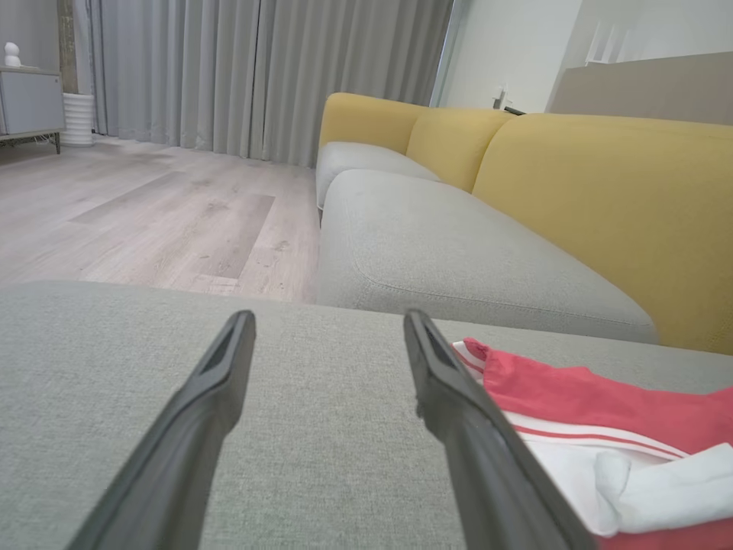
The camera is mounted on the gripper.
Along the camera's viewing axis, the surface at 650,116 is 123 centimetres out.
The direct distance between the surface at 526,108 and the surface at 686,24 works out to 62 centimetres.
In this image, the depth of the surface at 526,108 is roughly 190 centimetres.
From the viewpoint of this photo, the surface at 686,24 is 141 centimetres away.
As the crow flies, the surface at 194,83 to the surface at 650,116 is 321 centimetres.
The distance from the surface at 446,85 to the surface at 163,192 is 231 centimetres.
